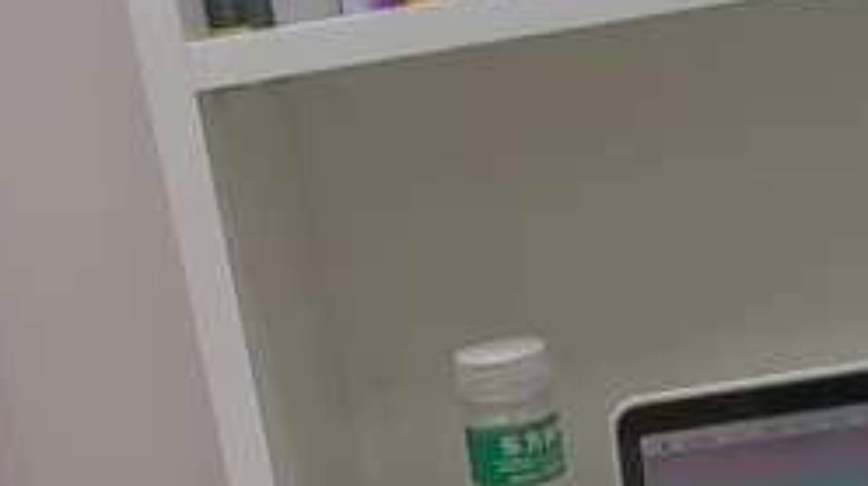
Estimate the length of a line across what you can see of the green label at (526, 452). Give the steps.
Real size ≈ 3.8 cm
Endpoints: (470, 462), (563, 446)
Apparent size = sqrt((563 - 470)^2 + (462 - 446)^2) = 94 px
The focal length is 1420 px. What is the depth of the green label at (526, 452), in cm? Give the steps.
Distance from the camera = focal length * real size / apparent size = 1420 * 3.8 / 94 = 57.4 cm
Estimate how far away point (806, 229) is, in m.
0.778
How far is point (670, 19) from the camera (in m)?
0.750
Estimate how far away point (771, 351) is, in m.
0.788
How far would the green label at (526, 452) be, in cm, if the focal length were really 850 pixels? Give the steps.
Distance from the camera = focal length * real size / apparent size = 850 * 3.8 / 94 = 34.4 cm
